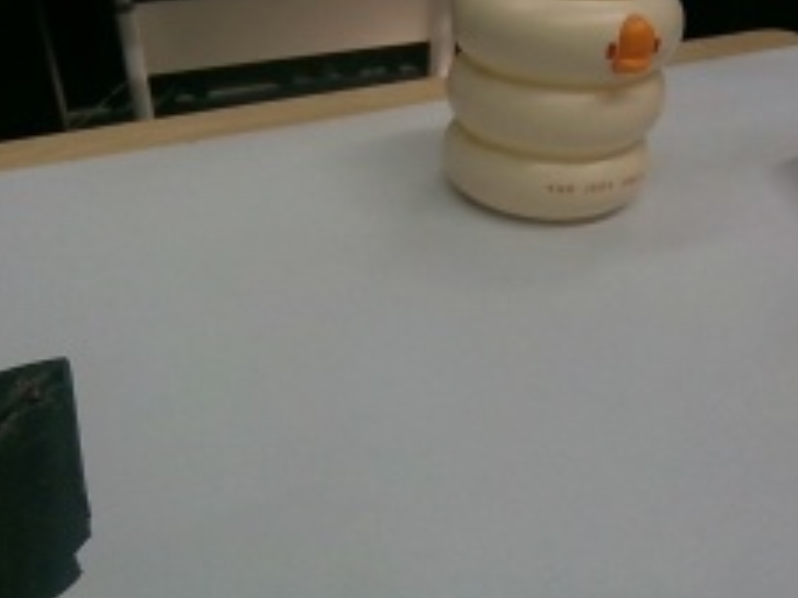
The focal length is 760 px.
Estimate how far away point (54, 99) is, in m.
1.526
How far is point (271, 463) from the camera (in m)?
0.238
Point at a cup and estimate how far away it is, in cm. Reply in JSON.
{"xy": [568, 26], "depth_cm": 30.8}
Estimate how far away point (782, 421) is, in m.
0.257
